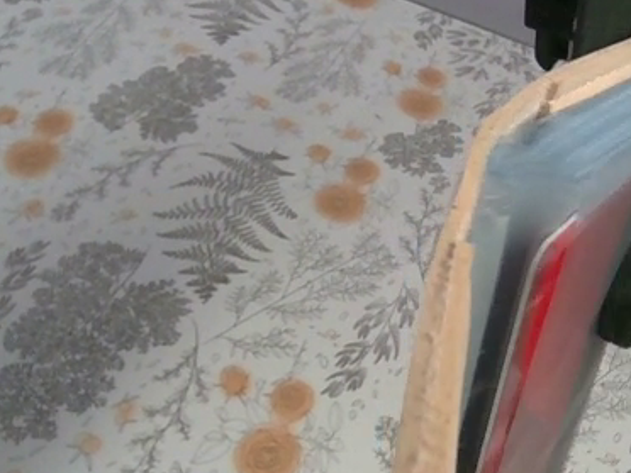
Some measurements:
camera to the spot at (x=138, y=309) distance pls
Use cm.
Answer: approx. 51.2 centimeters
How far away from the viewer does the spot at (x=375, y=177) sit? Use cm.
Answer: approx. 60.6 centimeters
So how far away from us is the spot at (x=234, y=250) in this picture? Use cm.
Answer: approx. 54.9 centimeters
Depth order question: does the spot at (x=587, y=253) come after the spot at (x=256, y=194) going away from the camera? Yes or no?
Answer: no
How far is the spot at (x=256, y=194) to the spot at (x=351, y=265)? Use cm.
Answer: approx. 9.8 centimeters
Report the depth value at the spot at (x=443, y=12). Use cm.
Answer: approx. 83.4 centimeters
